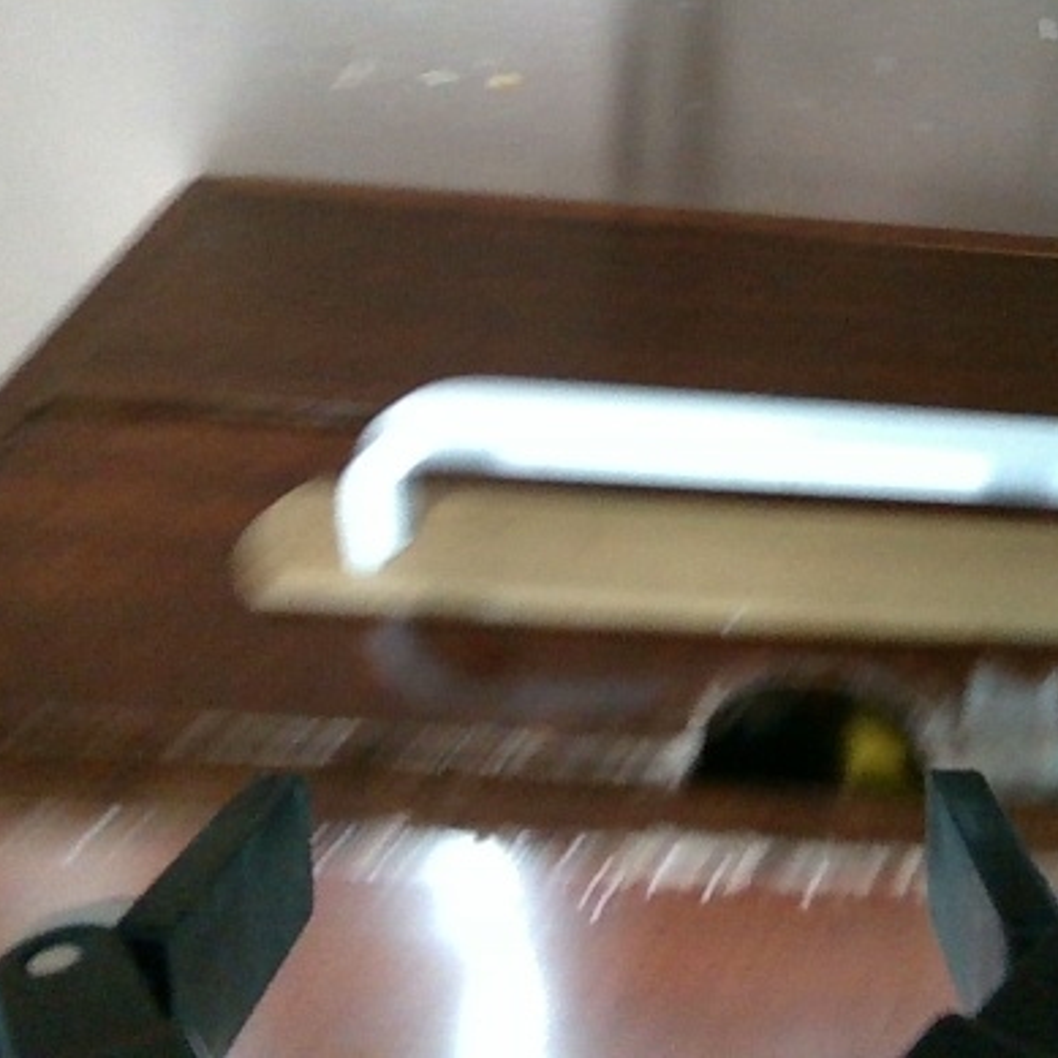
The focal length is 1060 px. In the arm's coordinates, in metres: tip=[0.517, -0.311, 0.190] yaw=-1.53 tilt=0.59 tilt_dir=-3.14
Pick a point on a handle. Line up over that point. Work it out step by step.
Handle: pixel (480, 425)
Going straight down, the gripper lands at: (619, 815)
Error right in the picture ≈ -0.022 m
Error up in the picture ≈ 0.044 m
Picture right, in the arm's axes = (cos(yaw), sin(yaw)) = (cos(-1.53), sin(-1.53)) = (0.041, -0.999)
Picture up, in the arm's axes = (-sin(yaw), cos(yaw)) = (0.999, 0.041)
Move = error right × picture right + error up × picture up = -0.022 × (0.041, -0.999) + 0.044 × (0.999, 0.041) = (0.043, 0.024) m
Goal = tip + move = (0.517, -0.311) + (0.043, 0.024) = (0.560, -0.287) m
Distance to move = √(0.043² + 0.024²) = 0.049 m
Lined up before moving (within 0.02 m)? 0.049 ≥ 0.02, so no
